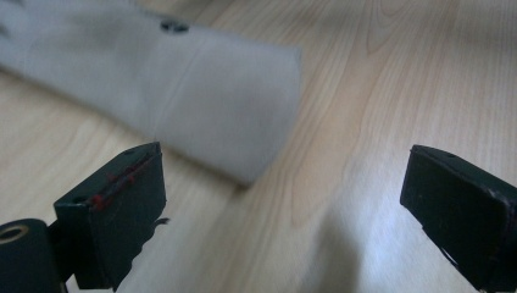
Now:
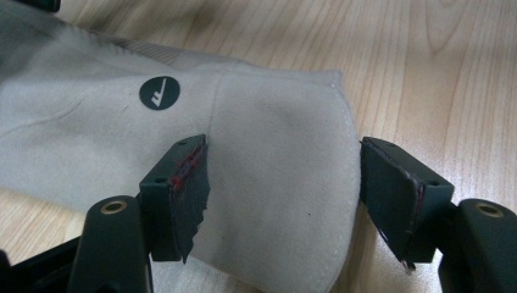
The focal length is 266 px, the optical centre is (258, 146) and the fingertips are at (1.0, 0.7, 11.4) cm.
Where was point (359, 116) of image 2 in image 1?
[305, 94]
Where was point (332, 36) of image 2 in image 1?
[306, 28]
